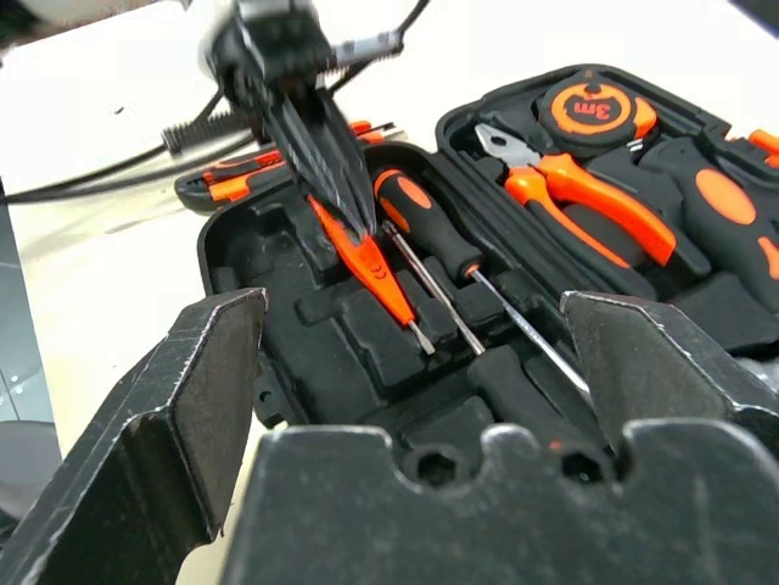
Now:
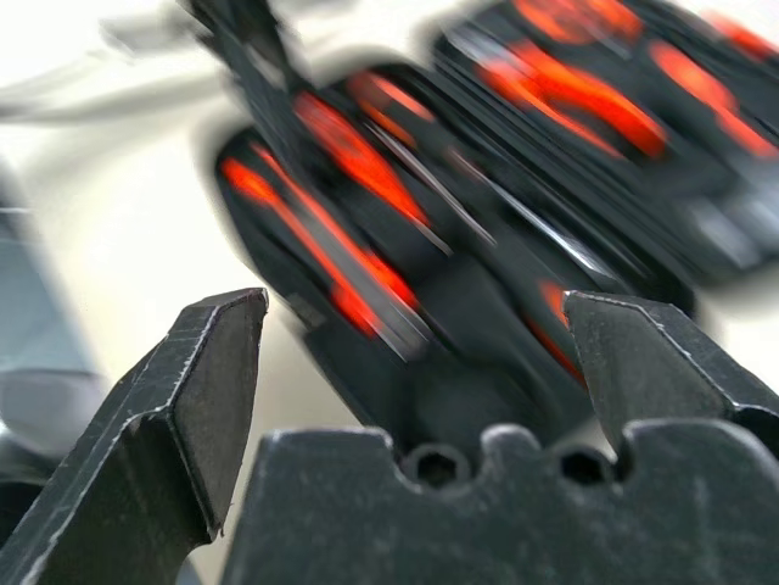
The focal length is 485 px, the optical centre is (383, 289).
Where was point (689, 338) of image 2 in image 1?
on the gripper
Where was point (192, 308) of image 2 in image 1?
on the gripper
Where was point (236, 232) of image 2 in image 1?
hidden
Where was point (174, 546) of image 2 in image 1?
on the gripper
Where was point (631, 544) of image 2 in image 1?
on the gripper
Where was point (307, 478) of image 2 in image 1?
on the gripper
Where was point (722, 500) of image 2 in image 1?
on the gripper
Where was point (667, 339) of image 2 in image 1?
on the gripper
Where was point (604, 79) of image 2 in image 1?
[624, 186]
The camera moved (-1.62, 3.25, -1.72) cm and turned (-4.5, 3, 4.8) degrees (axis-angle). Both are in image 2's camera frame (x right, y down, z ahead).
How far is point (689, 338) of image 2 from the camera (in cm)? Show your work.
Same point in image 1: it moves with the camera, so can't triangulate
Depth by eye: about 6.7 cm
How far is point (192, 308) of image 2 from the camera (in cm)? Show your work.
Same point in image 1: it moves with the camera, so can't triangulate
Depth by eye: about 7.7 cm
